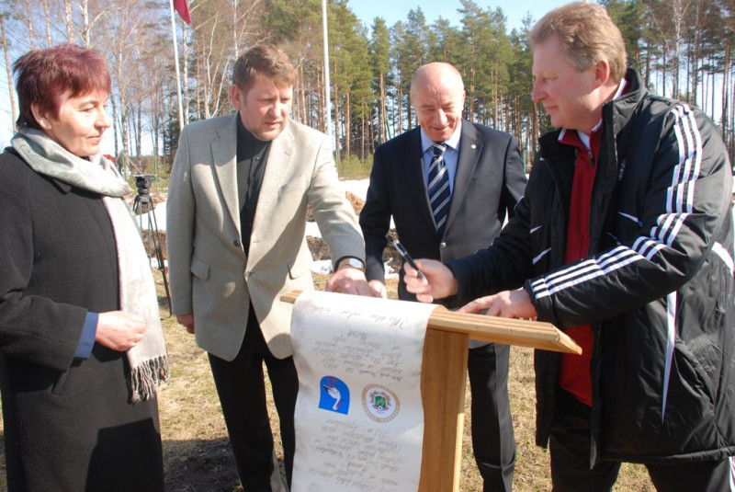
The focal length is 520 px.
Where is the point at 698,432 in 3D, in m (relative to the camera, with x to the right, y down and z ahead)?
(0.90, 0.51, 1.42)

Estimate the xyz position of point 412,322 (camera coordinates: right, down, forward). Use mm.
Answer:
(104, 177, 1218)

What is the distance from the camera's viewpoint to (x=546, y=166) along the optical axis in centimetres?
181

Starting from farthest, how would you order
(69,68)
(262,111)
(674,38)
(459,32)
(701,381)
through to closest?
(459,32) → (674,38) → (262,111) → (69,68) → (701,381)

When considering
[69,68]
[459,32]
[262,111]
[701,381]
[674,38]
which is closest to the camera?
[701,381]

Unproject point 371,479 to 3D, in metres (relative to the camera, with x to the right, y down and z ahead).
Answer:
(0.01, 0.57, 1.28)

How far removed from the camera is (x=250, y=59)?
2.34 metres

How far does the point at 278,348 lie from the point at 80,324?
96 centimetres

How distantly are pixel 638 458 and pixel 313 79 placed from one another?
1463 inches

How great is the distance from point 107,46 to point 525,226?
2793 cm

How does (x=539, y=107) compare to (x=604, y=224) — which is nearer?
(x=604, y=224)

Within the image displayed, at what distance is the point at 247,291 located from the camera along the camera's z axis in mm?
2447

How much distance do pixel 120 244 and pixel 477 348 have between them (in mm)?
1629

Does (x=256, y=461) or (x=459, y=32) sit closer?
(x=256, y=461)

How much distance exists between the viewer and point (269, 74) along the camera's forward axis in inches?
90.7

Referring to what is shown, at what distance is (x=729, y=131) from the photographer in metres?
30.9

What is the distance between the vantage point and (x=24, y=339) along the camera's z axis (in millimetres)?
1551

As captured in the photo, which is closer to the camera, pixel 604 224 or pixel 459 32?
pixel 604 224

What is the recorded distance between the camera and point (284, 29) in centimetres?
2928

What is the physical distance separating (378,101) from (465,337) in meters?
43.1

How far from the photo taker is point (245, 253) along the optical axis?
7.97 feet

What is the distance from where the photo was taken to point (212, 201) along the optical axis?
2.39 meters

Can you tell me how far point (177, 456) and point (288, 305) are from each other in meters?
1.45
